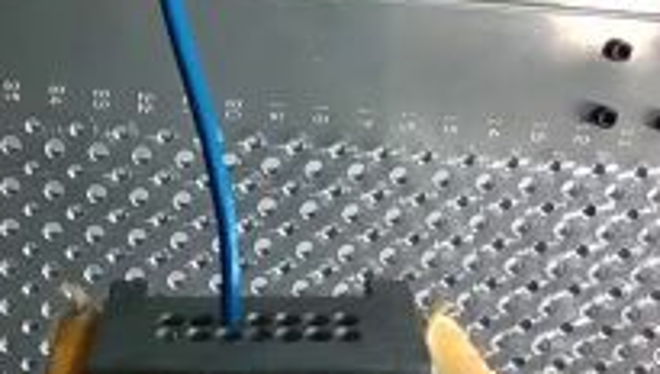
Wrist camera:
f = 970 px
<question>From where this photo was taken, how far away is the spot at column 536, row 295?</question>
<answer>18.8 in</answer>
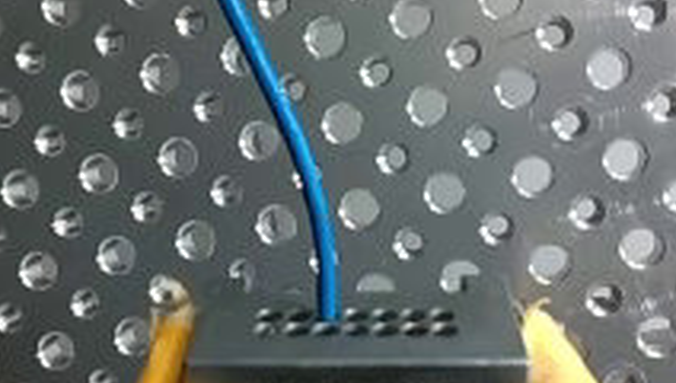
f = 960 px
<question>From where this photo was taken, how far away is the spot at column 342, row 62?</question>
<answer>8.7 in</answer>
